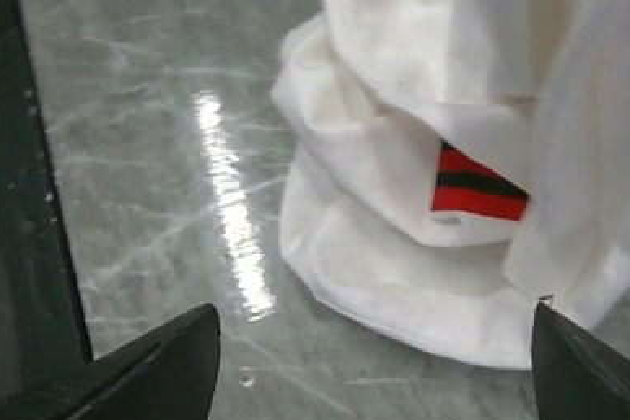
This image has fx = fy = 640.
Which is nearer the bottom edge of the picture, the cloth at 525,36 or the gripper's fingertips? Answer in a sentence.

The gripper's fingertips are nearer the bottom of the picture than the cloth at 525,36.

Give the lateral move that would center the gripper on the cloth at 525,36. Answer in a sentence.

The sideways correction needed to align the end effector with the cloth at 525,36 is 4.3 cm right.

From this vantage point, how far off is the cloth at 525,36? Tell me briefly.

The scene depth at the cloth at 525,36 is 18.9 cm.

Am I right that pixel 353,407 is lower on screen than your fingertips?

Yes.

